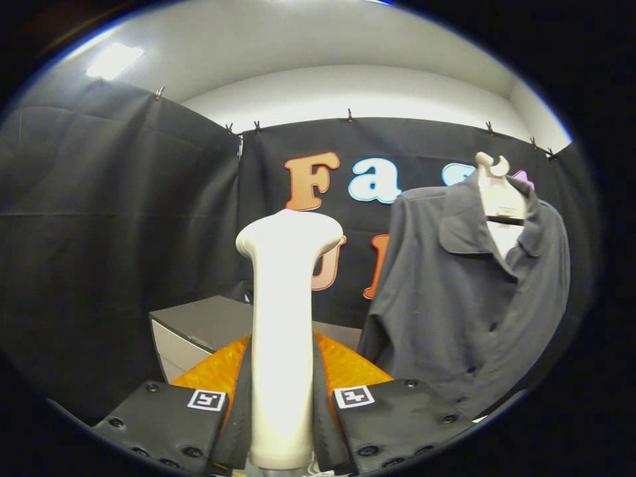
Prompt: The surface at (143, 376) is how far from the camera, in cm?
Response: Roughly 49.7 centimetres

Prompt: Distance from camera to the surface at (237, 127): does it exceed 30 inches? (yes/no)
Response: Yes

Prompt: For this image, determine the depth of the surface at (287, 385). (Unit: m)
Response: Roughly 0.078 metres

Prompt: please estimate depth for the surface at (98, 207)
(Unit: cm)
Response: Roughly 42.8 centimetres

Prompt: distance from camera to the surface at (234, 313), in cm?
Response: Roughly 58.8 centimetres

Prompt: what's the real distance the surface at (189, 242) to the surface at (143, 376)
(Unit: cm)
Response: Roughly 76.5 centimetres

